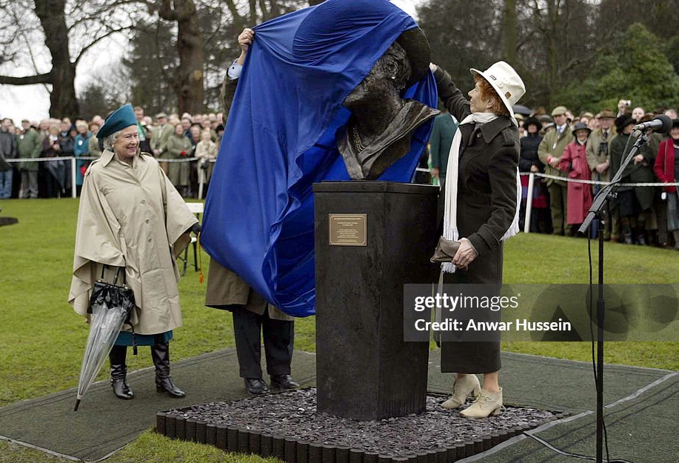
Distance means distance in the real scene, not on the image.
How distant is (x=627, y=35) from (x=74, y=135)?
12675mm

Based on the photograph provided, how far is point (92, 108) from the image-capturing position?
128 feet

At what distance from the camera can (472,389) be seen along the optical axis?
5.62m

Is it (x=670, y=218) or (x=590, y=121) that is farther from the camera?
(x=590, y=121)

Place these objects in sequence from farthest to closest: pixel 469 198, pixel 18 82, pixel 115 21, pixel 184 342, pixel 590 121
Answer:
pixel 18 82
pixel 115 21
pixel 590 121
pixel 184 342
pixel 469 198

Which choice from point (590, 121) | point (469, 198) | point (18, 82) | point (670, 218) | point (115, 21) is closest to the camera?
point (469, 198)

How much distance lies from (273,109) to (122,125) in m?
1.04

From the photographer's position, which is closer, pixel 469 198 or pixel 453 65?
pixel 469 198

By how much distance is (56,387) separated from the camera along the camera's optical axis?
21.5 ft

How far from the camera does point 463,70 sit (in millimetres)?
22280

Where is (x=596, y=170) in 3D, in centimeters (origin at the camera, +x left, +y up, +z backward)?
(-367, 87, -1303)

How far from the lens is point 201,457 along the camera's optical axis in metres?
4.95

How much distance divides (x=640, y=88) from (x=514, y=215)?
15.4m

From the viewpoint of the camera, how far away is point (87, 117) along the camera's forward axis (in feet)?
125

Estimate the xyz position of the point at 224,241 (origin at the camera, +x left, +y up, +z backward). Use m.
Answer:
(0.76, -0.07, -6.03)

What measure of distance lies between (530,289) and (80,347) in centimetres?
464

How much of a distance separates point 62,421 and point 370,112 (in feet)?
8.85

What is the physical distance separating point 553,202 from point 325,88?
9166 millimetres

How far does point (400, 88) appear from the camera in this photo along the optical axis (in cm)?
550

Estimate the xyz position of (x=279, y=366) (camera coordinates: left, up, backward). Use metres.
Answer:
(0.42, -0.95, -6.41)

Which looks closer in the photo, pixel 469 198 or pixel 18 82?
pixel 469 198

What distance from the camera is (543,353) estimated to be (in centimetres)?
766

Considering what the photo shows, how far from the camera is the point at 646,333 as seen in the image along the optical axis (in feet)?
26.2
